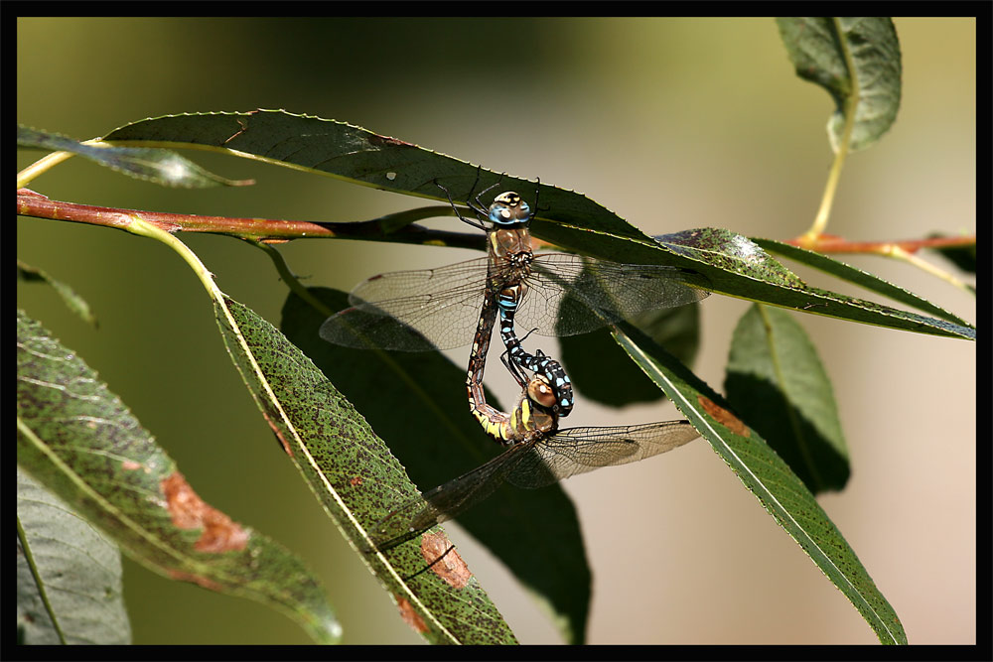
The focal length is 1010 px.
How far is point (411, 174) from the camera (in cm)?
19.9
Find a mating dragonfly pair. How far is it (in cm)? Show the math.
Pixel: (537, 373)
Opposite edges: (385, 549), (573, 257)
Size in the image = sqrt((573 - 385)^2 + (549 - 257)^2) = 347 px
Physical size: about 8.4 cm
Distance = focal length * physical size / size in the image = 1010 * 8.4 / 347 = 24.4 cm
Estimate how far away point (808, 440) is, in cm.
28.5
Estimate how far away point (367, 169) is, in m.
0.198
